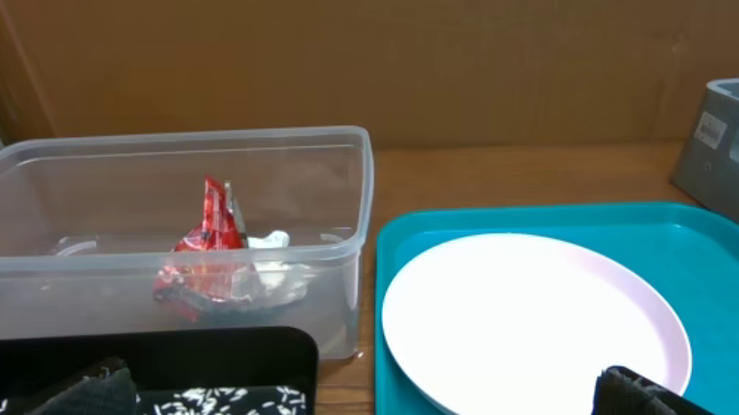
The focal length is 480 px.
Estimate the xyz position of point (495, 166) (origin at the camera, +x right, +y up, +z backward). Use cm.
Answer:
(14.7, 4.8, -56.3)

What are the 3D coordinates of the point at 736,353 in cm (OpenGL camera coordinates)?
(23.3, -9.3, -30.1)

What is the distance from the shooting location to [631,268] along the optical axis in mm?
381

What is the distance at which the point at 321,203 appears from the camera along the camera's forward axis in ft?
1.446

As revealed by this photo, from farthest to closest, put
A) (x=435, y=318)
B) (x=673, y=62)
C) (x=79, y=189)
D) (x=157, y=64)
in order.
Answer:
1. (x=157, y=64)
2. (x=673, y=62)
3. (x=79, y=189)
4. (x=435, y=318)

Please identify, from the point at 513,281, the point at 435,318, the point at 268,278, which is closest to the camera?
the point at 268,278

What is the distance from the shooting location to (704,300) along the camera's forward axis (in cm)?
34.5

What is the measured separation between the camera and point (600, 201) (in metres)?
0.480

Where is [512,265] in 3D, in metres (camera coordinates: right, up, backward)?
(0.112, -0.045, -0.377)

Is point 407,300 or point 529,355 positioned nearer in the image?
point 529,355

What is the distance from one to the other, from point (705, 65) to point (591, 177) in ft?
0.649

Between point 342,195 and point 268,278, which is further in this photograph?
point 342,195

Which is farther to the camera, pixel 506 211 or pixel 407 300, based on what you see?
pixel 506 211

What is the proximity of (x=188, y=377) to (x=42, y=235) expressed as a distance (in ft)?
0.832

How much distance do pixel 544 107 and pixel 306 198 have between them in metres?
0.328

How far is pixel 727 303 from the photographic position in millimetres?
341

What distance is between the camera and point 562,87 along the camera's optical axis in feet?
1.876

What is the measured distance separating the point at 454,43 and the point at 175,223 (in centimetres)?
36.2

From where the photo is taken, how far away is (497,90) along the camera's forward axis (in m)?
0.578

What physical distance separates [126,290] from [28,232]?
226 millimetres

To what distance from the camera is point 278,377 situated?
29.0 cm

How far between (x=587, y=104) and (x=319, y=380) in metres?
0.469

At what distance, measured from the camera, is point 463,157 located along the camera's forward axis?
589 millimetres
